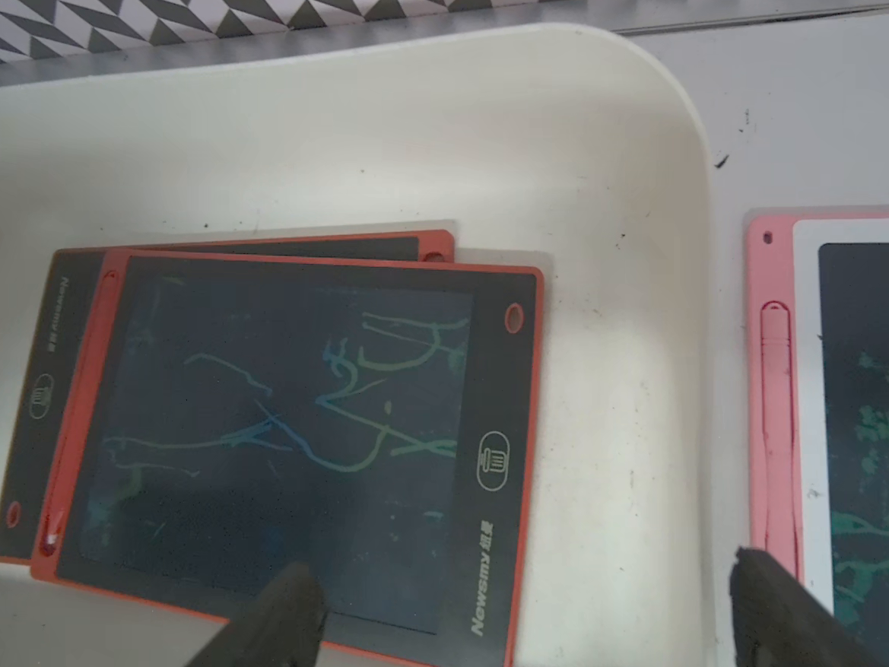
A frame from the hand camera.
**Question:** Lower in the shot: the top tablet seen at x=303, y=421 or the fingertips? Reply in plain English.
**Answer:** In the shot, the fingertips appear lower than the top tablet seen at x=303, y=421.

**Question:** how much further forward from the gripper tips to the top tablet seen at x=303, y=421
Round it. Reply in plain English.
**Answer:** Looks like 11cm.

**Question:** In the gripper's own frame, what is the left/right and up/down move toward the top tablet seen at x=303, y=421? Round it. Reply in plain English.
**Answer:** Aligning the claw with the top tablet seen at x=303, y=421 in the tool frame takes 8cm to the left and 5cm down.

